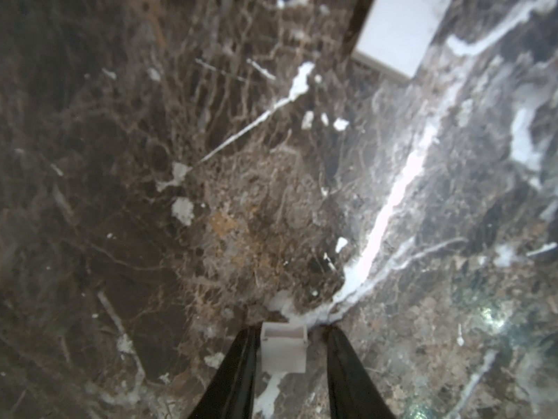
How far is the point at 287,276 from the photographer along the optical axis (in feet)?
0.29

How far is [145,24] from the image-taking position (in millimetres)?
71

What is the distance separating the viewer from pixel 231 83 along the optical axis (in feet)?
0.24

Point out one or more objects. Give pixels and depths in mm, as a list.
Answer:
- white cap (284, 348): 96 mm

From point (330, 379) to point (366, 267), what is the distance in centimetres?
4.2

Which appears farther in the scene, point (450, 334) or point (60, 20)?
point (450, 334)

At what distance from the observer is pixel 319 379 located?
0.334ft

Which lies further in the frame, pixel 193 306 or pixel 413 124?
pixel 193 306

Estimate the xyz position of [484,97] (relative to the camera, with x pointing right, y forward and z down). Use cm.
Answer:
(6.3, 6.9, -3.2)

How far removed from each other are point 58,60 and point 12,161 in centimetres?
3.8

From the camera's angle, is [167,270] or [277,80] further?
[167,270]

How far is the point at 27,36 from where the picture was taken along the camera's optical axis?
74mm

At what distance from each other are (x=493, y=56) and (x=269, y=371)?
0.13 m

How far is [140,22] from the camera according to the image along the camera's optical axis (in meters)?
0.07

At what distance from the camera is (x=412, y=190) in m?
0.08

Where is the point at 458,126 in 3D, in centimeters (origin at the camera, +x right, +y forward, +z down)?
(5.7, 7.2, -2.5)

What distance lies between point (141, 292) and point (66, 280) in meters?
0.03

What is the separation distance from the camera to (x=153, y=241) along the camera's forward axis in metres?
0.09
